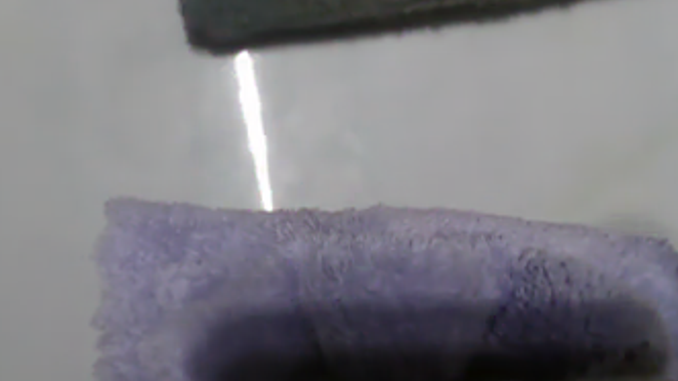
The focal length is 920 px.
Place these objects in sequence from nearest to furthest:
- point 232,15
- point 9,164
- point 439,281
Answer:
point 439,281, point 232,15, point 9,164

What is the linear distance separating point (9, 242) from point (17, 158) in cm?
2.6

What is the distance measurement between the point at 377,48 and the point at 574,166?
0.07 metres

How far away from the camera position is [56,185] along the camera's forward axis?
0.28 metres

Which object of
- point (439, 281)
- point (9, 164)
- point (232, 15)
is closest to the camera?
point (439, 281)

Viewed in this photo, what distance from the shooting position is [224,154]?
0.928 ft

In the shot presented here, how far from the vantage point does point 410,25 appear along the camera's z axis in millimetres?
289

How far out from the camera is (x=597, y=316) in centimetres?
15.9

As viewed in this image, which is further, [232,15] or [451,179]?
[451,179]

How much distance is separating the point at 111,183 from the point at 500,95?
0.12 meters

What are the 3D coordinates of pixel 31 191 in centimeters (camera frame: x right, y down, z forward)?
(-9.4, 0.0, 27.7)

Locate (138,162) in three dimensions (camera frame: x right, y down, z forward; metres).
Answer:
(-0.062, -0.008, 0.280)

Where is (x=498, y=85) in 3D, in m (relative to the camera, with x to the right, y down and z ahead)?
(0.049, -0.032, 0.291)

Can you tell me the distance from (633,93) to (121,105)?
0.513 ft

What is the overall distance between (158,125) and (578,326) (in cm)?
16.0

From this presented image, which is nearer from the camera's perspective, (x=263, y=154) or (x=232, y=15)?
(x=232, y=15)

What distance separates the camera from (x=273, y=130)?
0.933ft

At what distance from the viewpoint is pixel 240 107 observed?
0.931 ft

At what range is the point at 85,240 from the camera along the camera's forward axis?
0.912ft

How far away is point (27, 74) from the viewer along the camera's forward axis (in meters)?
0.28

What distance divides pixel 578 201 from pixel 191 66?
12.5 cm

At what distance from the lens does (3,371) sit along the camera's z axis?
0.27 metres
